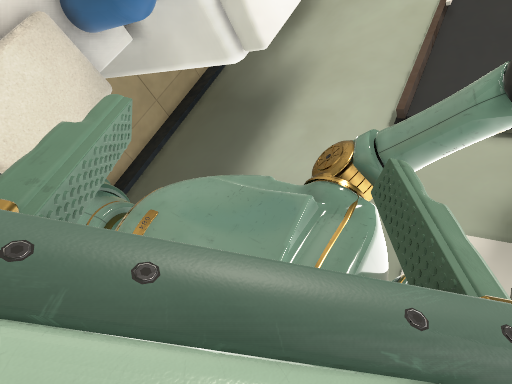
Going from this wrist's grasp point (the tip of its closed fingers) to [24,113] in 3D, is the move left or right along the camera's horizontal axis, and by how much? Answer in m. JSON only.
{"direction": "left", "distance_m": 0.395}

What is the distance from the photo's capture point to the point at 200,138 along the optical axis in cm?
167.6

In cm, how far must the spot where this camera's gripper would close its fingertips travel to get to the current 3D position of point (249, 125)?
144.7

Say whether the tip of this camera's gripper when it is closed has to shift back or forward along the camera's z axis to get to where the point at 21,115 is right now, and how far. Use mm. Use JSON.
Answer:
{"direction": "forward", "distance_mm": 431}

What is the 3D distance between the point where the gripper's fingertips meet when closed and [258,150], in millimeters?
1289

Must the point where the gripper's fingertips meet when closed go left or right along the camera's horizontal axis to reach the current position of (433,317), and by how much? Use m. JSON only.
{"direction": "right", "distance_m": 0.032}

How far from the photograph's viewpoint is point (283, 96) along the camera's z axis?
159.9 cm

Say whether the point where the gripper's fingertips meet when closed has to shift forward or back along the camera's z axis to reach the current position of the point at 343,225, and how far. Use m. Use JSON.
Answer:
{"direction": "forward", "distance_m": 0.379}

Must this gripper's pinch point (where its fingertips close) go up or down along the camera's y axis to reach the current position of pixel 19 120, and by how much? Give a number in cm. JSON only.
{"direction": "up", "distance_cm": 10.1}

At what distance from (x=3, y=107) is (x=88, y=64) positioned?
17.1cm

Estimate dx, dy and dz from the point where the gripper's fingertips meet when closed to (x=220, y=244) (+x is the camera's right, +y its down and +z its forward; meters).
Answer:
(-0.059, 0.103, 0.400)

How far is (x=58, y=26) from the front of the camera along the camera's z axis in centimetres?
61.6

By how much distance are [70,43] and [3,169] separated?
0.831 ft

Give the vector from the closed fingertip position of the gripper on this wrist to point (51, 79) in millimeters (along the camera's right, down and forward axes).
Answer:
(-365, -180, 460)

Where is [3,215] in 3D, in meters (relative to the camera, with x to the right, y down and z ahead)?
(-0.045, 0.004, 0.061)

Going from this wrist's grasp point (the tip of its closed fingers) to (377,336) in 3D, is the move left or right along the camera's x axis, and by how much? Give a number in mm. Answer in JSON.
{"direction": "right", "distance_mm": 19}

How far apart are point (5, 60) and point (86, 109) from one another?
0.474 feet

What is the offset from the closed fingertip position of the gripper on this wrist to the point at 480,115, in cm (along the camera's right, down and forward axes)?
(28.7, -8.0, 29.3)

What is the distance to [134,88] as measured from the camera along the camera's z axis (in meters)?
1.716

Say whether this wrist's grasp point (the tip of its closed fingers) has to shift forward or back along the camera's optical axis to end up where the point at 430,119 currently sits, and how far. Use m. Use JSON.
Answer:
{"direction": "forward", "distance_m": 0.341}
